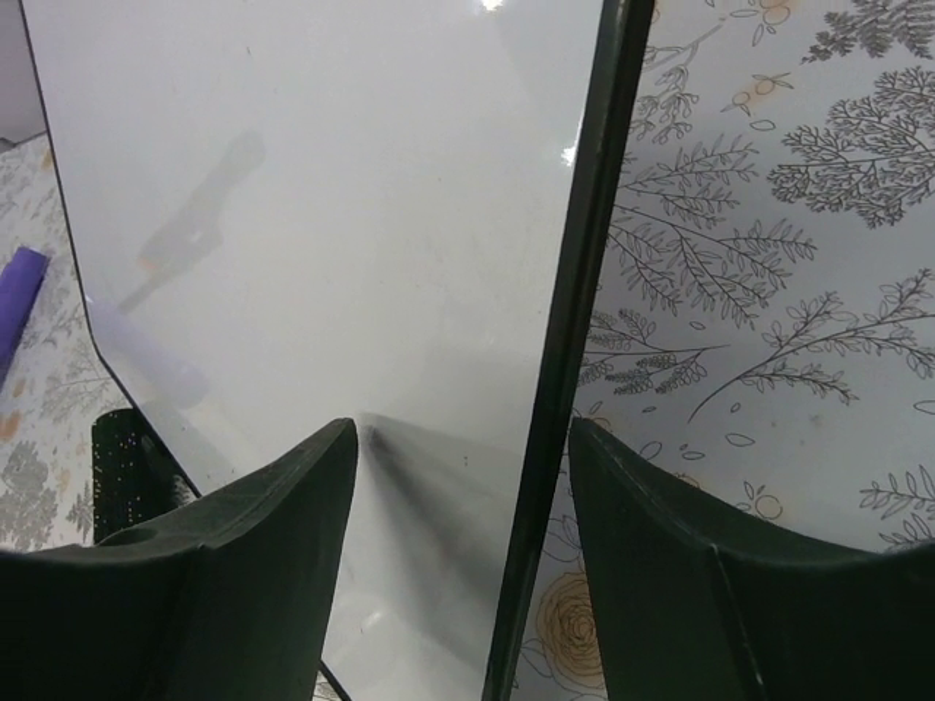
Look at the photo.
<question>Need to know: does aligning with the whiteboard at pixel (316, 190) require a leftward move of the jaws? Write 1 for yes and 0 for no.</question>
<answer>1</answer>
<question>Still short of the whiteboard at pixel (316, 190) after the jaws advance 80mm straight ahead? Write 1 for yes and 0 for no.</question>
<answer>0</answer>
